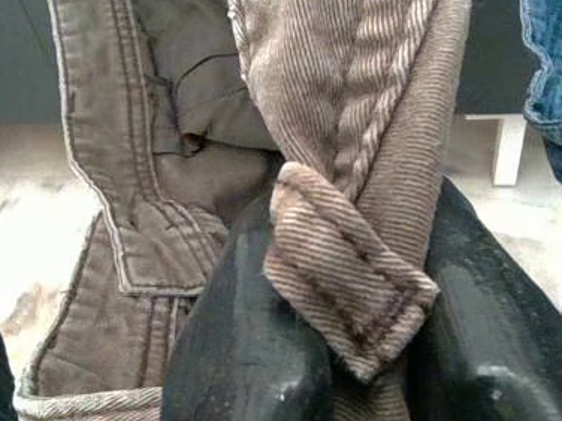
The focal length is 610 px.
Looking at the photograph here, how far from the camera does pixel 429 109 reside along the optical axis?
0.069 meters

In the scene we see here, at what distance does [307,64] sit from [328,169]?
13 mm

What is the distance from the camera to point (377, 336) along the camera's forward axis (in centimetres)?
6.0

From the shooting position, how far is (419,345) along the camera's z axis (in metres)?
0.060

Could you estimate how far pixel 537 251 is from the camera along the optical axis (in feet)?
3.176

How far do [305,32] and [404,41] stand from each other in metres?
0.012

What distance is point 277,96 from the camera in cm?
7.2

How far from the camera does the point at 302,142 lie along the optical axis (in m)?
0.070

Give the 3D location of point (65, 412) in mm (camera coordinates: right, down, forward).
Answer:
(-30, 28, 83)

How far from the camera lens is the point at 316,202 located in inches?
2.36

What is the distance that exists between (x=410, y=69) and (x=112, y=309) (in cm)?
6.8

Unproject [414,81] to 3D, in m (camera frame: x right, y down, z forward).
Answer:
(0.016, -0.015, 0.070)

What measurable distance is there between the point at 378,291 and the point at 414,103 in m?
0.023

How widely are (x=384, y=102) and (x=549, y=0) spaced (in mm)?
290

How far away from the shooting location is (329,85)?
71 mm

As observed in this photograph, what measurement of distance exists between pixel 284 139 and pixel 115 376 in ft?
0.181

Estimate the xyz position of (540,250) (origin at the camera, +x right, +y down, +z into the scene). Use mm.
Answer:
(423, 65, 969)

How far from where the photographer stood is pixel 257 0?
0.253 feet
